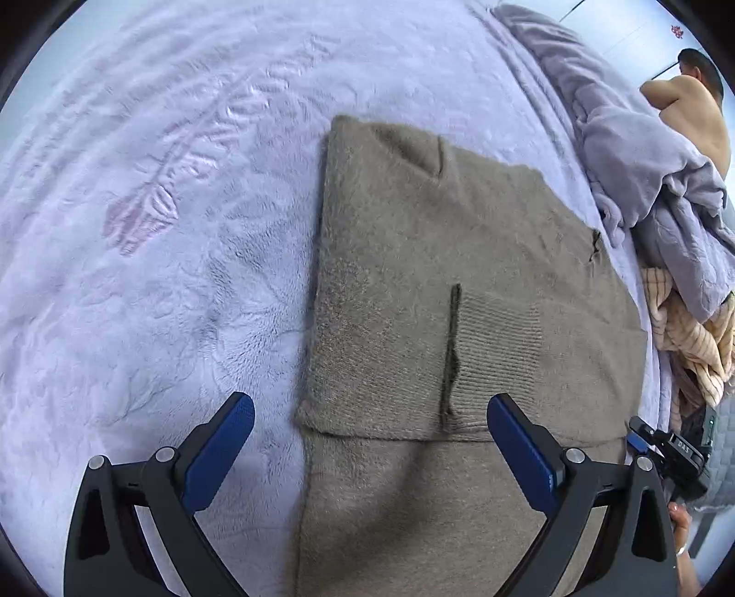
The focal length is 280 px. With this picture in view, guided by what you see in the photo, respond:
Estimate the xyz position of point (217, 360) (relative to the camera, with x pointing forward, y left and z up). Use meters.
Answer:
(0.111, 0.066, -0.023)

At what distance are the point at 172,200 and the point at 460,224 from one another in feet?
0.57

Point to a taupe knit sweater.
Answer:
[459,285]

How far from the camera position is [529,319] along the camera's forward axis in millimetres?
164

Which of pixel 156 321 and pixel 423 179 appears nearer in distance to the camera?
pixel 156 321

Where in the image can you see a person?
(689,115)

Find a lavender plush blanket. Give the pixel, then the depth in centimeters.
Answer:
[161, 229], 11.0 centimeters

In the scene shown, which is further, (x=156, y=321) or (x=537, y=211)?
(x=537, y=211)

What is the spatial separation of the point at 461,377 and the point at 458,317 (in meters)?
0.03

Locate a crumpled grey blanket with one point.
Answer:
[643,174]

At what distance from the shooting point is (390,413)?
129 millimetres

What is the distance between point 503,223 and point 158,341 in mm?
231

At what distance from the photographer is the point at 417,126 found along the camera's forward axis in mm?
179

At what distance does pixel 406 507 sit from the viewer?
12.3cm

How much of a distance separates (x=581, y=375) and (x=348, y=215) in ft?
0.79

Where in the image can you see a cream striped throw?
(689, 340)

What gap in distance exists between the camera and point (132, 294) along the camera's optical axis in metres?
0.10

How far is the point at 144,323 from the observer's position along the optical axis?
0.10 meters

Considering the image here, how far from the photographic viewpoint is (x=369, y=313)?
0.14 m

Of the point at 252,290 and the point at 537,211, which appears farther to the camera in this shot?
the point at 537,211

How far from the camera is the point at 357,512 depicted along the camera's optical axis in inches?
4.53

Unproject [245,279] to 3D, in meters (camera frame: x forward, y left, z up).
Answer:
(0.121, 0.056, 0.013)

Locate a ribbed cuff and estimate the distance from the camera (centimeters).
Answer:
(496, 362), 14.7 centimeters
